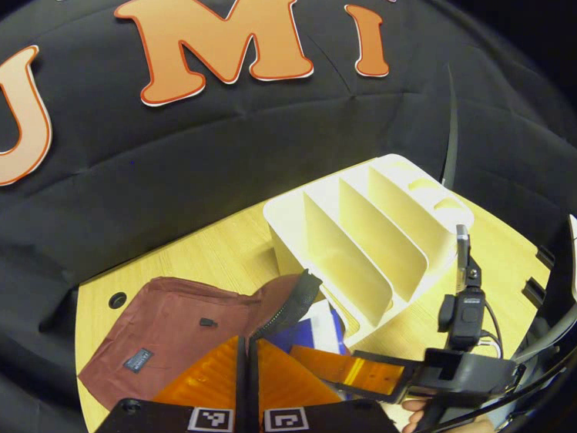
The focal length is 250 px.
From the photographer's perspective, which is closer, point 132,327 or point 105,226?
point 132,327

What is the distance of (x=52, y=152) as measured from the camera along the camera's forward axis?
11.32 inches

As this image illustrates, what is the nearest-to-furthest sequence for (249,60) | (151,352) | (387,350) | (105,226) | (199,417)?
(199,417) → (151,352) → (387,350) → (249,60) → (105,226)

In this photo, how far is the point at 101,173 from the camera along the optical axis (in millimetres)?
380

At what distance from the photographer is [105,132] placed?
0.335m

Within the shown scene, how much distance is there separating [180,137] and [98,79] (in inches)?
8.58

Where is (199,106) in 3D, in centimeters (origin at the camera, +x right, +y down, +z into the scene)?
(-15.5, -24.4, 40.9)

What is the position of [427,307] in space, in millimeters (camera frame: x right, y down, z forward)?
(270, 177, 382)

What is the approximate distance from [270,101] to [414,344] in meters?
0.598

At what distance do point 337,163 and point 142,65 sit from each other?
0.606 metres

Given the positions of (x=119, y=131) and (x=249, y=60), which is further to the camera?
(x=249, y=60)

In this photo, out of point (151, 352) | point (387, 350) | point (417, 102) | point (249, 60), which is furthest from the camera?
point (417, 102)

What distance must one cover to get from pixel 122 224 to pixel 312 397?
1.883 feet

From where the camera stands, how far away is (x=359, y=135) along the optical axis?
0.717 metres

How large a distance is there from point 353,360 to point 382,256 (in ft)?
1.050

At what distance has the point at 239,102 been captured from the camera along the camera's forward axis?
45.0 cm

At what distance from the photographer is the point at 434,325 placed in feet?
1.144

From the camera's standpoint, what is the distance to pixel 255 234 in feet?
2.022

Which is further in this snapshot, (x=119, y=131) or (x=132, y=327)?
(x=119, y=131)

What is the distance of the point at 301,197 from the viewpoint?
42.8cm

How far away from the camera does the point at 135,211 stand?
0.483m

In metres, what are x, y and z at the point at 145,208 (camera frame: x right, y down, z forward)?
(-0.321, -0.028, 0.492)

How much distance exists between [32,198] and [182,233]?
0.401 metres
